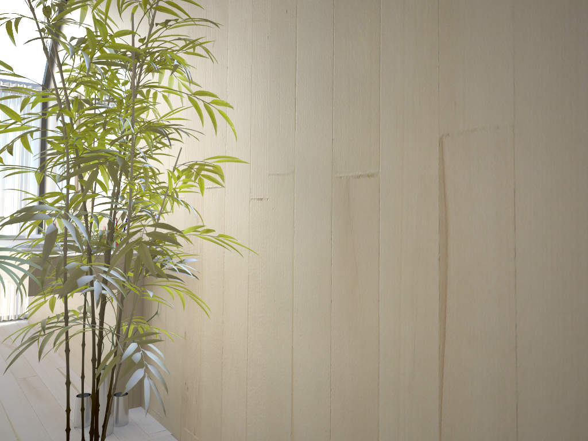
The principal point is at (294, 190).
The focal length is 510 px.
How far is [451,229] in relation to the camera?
112 centimetres

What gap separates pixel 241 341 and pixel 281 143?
723mm

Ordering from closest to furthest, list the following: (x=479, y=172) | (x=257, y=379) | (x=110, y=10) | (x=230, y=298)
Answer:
(x=479, y=172) → (x=257, y=379) → (x=230, y=298) → (x=110, y=10)

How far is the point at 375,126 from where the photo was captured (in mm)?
1319

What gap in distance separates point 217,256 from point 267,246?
358 millimetres

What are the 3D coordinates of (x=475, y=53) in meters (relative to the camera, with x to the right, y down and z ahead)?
(0.39, -0.29, 1.09)

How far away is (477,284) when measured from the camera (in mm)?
1064

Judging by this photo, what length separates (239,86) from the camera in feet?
6.21

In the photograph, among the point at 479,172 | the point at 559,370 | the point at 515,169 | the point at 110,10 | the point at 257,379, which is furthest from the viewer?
the point at 110,10

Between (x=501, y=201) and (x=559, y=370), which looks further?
(x=501, y=201)

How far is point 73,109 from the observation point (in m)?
1.25

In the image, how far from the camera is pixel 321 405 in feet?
4.76

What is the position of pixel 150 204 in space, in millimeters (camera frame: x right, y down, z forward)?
(-449, 46, 1591)

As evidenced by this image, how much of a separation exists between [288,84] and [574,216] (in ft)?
3.20

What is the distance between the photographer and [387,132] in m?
1.28

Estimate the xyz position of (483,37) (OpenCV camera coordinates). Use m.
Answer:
(0.40, -0.32, 1.07)

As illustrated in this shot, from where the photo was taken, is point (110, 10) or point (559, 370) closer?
point (559, 370)

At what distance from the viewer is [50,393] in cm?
275

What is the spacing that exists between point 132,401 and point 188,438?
561 millimetres

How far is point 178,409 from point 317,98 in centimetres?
152

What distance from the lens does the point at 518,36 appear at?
101cm

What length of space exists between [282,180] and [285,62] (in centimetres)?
38

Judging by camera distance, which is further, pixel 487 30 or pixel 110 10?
pixel 110 10
